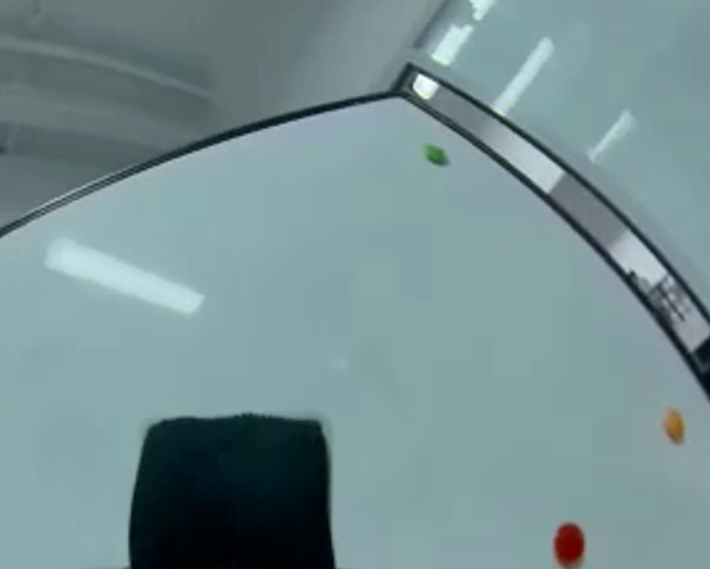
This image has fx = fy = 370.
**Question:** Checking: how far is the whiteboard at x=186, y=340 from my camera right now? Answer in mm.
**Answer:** About 272 mm.

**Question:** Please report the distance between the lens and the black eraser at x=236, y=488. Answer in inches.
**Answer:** Approximately 2.8 in.

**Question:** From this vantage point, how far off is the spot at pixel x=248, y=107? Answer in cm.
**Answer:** I'd say 182.3 cm.

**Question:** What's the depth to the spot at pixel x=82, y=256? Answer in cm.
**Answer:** About 30.7 cm from the camera.

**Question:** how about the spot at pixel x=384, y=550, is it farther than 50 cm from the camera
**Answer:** no

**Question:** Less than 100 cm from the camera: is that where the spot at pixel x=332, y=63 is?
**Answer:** no

